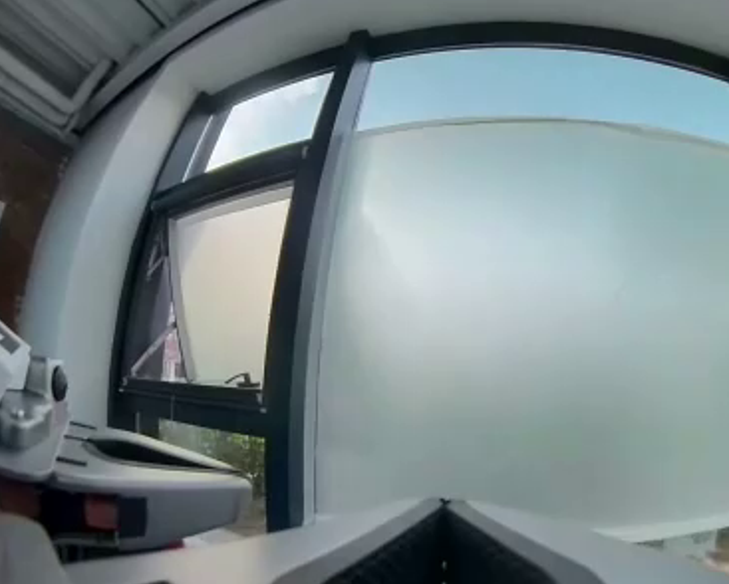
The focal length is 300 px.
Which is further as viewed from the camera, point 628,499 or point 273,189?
point 273,189

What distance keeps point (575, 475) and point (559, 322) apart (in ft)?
1.227

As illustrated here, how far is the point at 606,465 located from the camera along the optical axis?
0.451m

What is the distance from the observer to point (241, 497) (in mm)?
132

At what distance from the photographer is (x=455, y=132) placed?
921mm

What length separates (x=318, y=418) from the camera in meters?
0.788

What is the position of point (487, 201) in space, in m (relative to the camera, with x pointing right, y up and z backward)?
(0.328, 0.264, -0.794)

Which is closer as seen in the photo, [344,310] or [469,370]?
[469,370]

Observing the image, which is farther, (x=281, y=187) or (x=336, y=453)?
(x=281, y=187)

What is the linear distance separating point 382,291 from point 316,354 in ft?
0.816

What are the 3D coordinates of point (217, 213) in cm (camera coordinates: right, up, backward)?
(-61.3, 33.4, -127.8)

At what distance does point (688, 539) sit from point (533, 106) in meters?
1.401

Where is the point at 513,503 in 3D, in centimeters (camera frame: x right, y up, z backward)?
(32.1, -48.2, -51.3)

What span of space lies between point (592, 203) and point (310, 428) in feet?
3.238

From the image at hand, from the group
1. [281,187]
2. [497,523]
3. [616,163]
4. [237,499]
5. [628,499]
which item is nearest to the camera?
[497,523]

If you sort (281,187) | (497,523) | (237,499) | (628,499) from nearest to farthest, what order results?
(497,523) < (237,499) < (628,499) < (281,187)

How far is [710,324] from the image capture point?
0.437m

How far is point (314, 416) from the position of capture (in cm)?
78.4

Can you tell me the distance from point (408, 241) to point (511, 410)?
52.9cm

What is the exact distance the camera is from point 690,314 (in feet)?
1.542

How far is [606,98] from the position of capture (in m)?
0.769

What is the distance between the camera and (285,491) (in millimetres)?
642

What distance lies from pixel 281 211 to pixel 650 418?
1305mm
